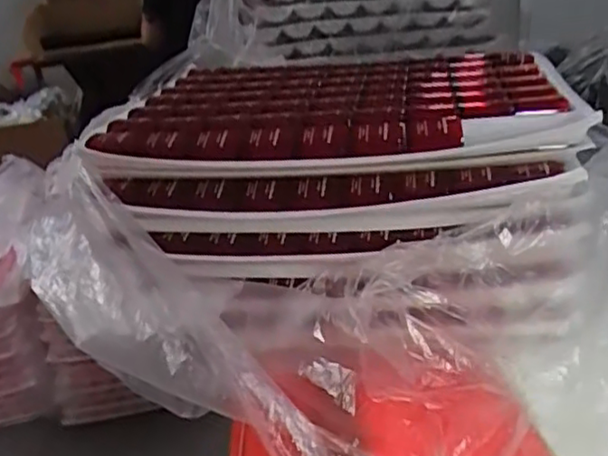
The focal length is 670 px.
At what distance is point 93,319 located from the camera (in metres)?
0.516

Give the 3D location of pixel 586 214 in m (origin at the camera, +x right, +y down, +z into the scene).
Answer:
(0.199, -0.009, 0.462)

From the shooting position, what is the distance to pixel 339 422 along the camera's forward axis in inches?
17.76

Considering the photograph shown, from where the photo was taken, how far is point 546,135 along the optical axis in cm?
44.8

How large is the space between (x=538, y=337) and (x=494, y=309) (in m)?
0.060

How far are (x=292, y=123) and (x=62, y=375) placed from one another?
130.1 centimetres

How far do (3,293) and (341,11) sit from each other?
107.9 centimetres

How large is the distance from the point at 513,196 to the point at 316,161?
14.1cm

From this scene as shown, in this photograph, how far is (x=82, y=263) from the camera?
550 mm

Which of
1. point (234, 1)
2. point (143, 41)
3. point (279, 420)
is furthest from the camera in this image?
point (143, 41)

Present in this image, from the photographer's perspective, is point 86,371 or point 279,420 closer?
point 279,420

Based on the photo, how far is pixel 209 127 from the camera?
1.761 feet

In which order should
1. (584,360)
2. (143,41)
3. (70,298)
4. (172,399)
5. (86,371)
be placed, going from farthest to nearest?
(143,41) > (86,371) > (172,399) > (70,298) > (584,360)

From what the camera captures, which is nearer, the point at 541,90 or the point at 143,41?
the point at 541,90

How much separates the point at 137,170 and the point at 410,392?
269 millimetres

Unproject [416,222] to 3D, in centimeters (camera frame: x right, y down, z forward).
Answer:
(8.4, -0.4, 49.3)

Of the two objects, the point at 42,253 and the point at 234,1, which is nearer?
the point at 42,253

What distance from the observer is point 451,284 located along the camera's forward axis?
1.573 ft

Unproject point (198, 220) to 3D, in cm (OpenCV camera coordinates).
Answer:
(-8.3, -0.6, 53.0)

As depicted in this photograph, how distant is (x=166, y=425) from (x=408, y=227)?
4.131 ft

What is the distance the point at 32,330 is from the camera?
63.47 inches

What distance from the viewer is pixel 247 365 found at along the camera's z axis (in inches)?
17.36

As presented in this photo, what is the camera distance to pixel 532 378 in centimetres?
51.5
